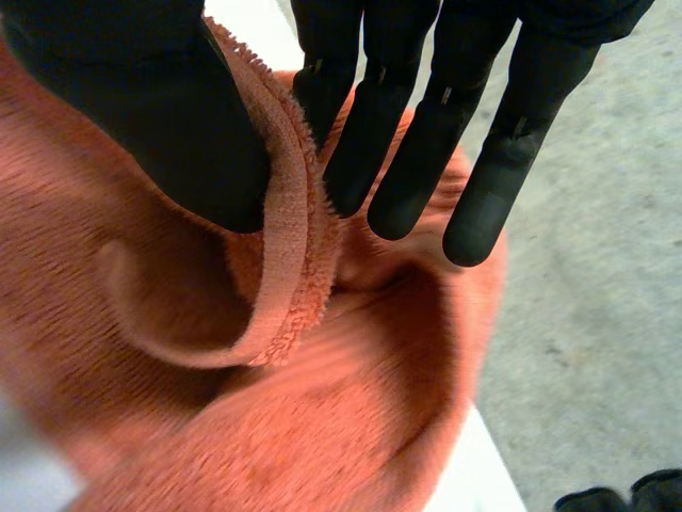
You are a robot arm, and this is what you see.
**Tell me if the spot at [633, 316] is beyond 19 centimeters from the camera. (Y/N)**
Y

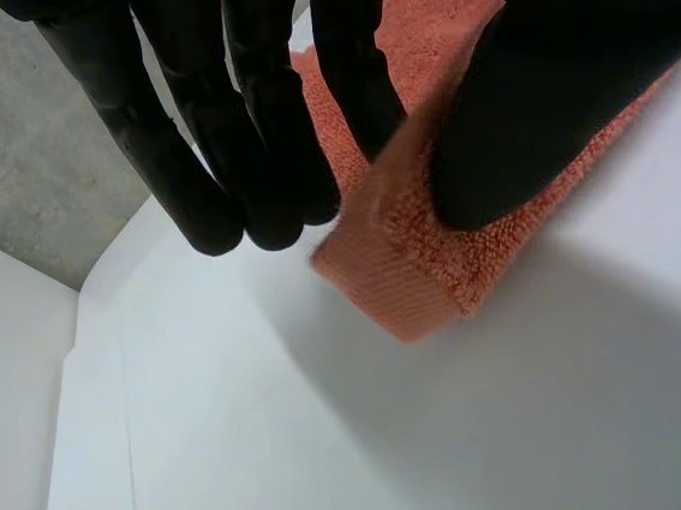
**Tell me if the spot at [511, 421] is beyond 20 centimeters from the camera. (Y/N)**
N

